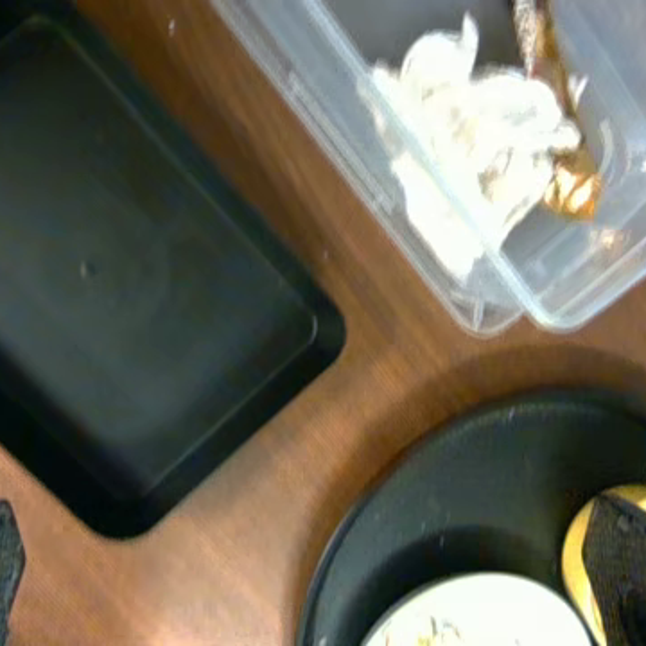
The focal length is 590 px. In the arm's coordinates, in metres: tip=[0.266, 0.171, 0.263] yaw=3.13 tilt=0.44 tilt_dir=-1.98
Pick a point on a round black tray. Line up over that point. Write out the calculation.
Round black tray: pixel (472, 508)
Spot straight below the gripper: (227, 355)
Error right in the picture ≈ 0.167 m
Error up in the picture ≈ -0.108 m
Picture right, in the arm's axes = (cos(yaw), sin(yaw)) = (cos(3.13), sin(3.13)) = (-1.000, 0.012)
Picture up, in the arm's axes = (-sin(yaw), cos(yaw)) = (-0.012, -1.000)
Move = error right × picture right + error up × picture up = 0.167 × (-1.000, 0.012) + (-0.108) × (-0.012, -1.000) = (-0.166, 0.110) m
New position = tip + move = (0.266, 0.171) + (-0.166, 0.110) = (0.100, 0.281) m
Length of the move = √((-0.166)² + 0.110²) = 0.199 m
Lined up before moving (within 0.02 m)? 0.199 ≥ 0.02, so no
